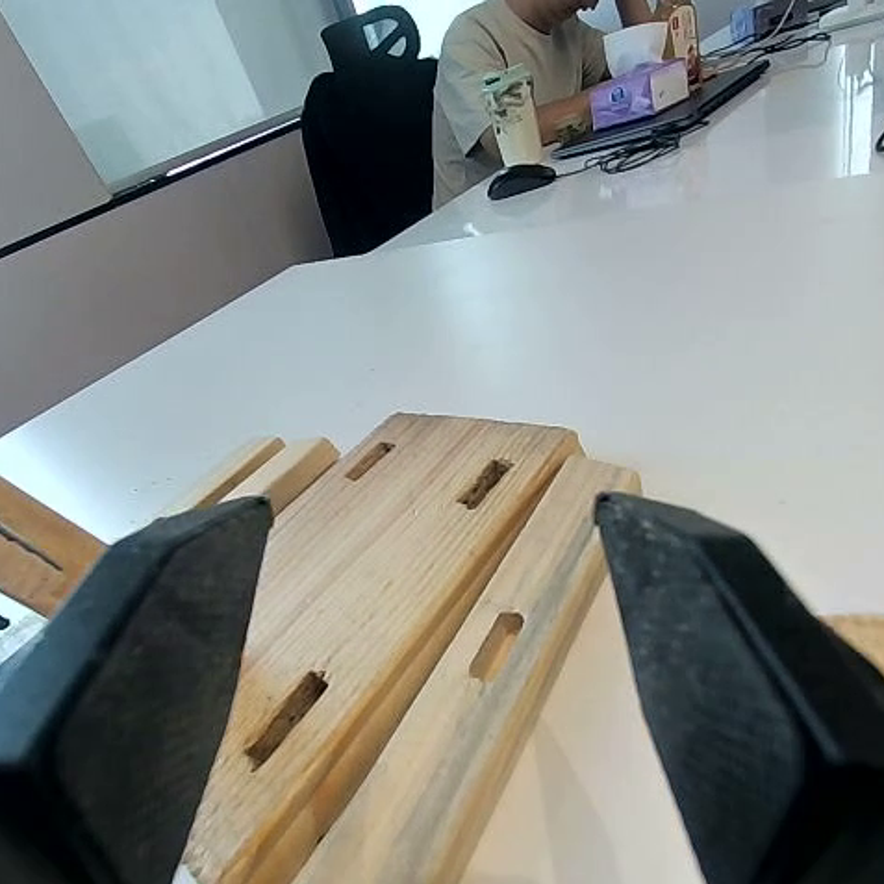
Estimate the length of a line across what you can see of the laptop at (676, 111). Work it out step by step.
Actual span ≈ 32.9 cm
Edge pixels: (573, 157), (762, 74)
Span in pixels = √((762 − 573)² + (157 − 74)²) = 206 px
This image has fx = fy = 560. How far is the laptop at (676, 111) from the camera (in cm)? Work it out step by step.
Depth = focal length × actual span / span in pixels = 560 × 32.9 / 206 = 89.4 cm
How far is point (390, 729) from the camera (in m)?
0.196
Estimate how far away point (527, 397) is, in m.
0.374
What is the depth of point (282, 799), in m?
0.173
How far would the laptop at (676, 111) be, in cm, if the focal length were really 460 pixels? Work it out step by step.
Depth = focal length × actual span / span in pixels = 460 × 32.9 / 206 = 73.5 cm
